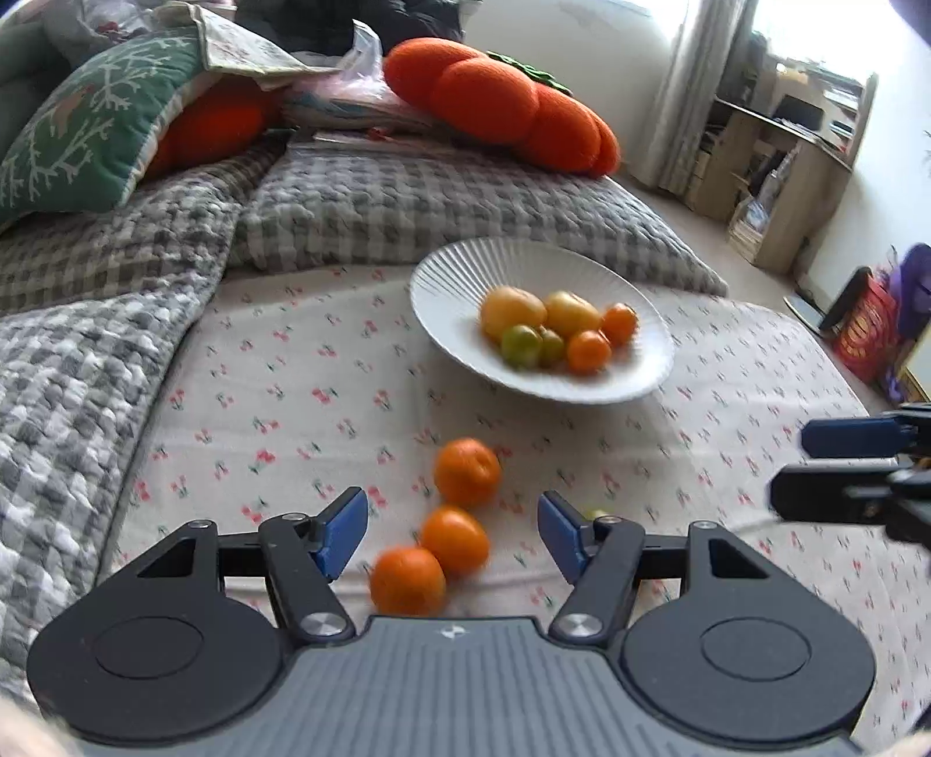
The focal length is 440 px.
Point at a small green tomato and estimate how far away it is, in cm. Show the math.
Location: (522, 345)
Edge pixels: (517, 367), (525, 325)
Apparent size = sqrt((525 - 517)^2 + (367 - 325)^2) = 43 px
True size: about 3.0 cm
Distance = focal length * true size / apparent size = 440 * 3.0 / 43 = 30.7 cm
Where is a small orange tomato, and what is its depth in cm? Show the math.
Location: (589, 348)
Edge pixels: (588, 331), (588, 374)
Apparent size = 374 - 331 = 43 px
True size: about 3.1 cm
Distance = focal length * true size / apparent size = 440 * 3.1 / 43 = 31.7 cm
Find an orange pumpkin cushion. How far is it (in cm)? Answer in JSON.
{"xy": [415, 64], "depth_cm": 42.6}
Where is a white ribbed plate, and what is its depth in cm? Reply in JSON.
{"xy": [454, 277], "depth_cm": 35.5}
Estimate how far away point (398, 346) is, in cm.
33.6
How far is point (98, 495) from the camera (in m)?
0.184
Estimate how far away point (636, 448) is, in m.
0.293
